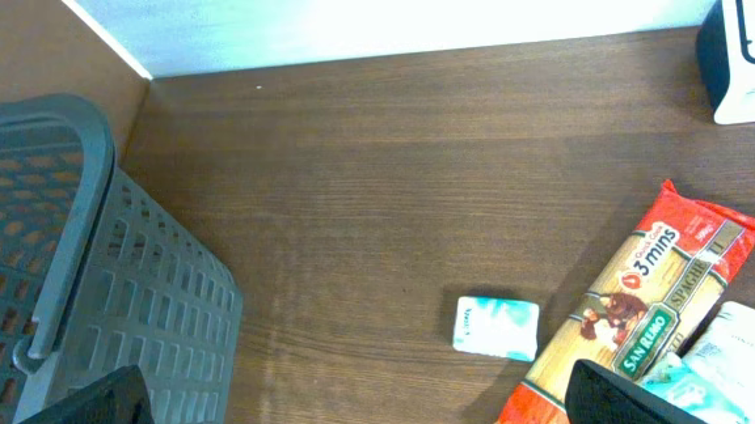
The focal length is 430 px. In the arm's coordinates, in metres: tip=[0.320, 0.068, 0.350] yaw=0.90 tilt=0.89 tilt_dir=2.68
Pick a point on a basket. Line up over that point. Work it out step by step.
Basket: pixel (87, 289)
Going straight down, the gripper lands at: (447, 414)
Gap right in the image ≈ -0.186 m
Gap up in the image ≈ 0.061 m
Image right, in the arm's axes = (cos(yaw), sin(yaw)) = (cos(0.90), sin(0.90)) = (0.622, 0.783)
Image up, in the arm's axes = (-sin(yaw), cos(yaw)) = (-0.783, 0.622)
Move = gap right * image right + gap up * image up = -0.186 * (0.622, 0.783) + 0.061 * (-0.783, 0.622) = (-0.163, -0.108) m
Goal = tip + move = (0.320, 0.068) + (-0.163, -0.108) = (0.157, -0.040) m
Distance to move = sqrt((-0.163)^2 + (-0.108)^2) = 0.196 m
Already lined up (within 0.02 m)? 0.196 >= 0.02, so no
